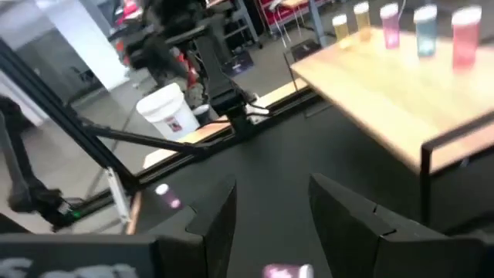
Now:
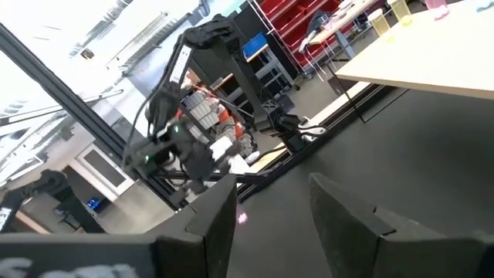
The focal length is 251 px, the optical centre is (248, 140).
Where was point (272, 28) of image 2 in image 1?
out of view
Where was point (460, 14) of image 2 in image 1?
[406, 50]
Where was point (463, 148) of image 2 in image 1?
[372, 170]
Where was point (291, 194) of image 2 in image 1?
[224, 174]
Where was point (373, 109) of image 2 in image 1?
[316, 106]
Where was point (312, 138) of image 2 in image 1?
[257, 121]
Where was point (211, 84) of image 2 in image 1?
[169, 19]
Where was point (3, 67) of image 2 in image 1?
out of view
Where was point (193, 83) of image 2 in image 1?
[148, 14]
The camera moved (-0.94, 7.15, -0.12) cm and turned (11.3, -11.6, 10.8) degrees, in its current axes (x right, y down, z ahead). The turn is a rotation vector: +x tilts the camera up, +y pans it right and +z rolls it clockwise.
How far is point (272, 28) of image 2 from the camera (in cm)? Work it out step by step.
Same point in image 1: out of view, so can't triangulate
Depth ≈ 401.3 cm
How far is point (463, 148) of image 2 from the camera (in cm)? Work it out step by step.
Same point in image 1: (372, 170)
Lens distortion: small
Corrected for the turn = (372, 170) rotated by (-11.3, 11.6, -10.8) degrees = (459, 196)
Parallax in y = 196 − 148 = 48 px
Pixels from centre = 196 − 140 = 56 px
Depth = (focal length × move down − pixels from centre × move ahead) / parallax = (251 × 7.15 − 56 × (-0.12)) / 48 = (1794.65 − (-6.72)) / 48 = 1801.37 / 48 = 37.5 cm
